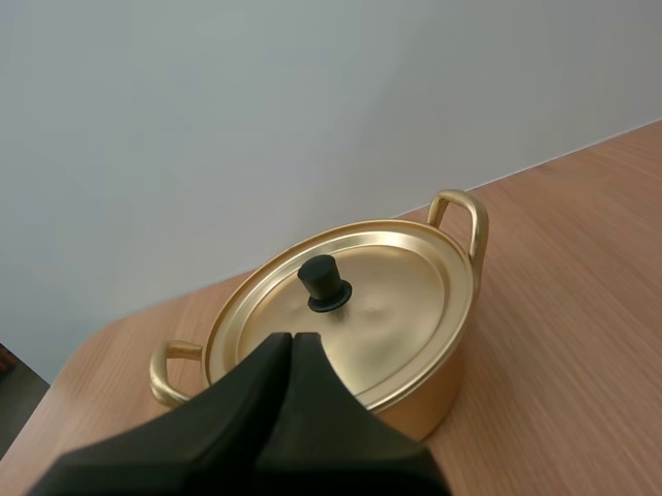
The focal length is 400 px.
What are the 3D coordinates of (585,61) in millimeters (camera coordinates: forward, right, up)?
(369, 229, 172)

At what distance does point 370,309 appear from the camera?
225 millimetres

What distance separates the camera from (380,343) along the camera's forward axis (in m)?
0.20

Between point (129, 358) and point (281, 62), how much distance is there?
0.33 metres

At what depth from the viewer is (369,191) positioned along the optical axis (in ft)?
1.38

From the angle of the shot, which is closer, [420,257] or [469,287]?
[469,287]

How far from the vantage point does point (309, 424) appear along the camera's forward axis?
64mm

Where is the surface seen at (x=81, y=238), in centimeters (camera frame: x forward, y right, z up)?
(42.5, -27.4, 1.0)

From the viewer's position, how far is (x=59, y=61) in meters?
0.33

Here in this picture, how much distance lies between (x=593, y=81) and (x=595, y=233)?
17.0 cm

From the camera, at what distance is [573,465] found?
0.620 ft

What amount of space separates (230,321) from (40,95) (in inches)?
10.74

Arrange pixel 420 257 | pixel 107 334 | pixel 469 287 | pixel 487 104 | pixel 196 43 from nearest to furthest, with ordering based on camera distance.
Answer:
pixel 469 287
pixel 420 257
pixel 196 43
pixel 487 104
pixel 107 334

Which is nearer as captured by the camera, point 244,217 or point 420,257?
point 420,257

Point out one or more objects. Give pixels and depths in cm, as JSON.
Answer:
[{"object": "golden pot", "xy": [441, 398], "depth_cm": 21.2}, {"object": "black knob", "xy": [324, 281], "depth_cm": 22.5}]

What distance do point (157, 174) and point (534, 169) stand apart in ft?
1.25

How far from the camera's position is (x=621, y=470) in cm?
18.1

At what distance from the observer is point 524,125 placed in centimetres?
39.6
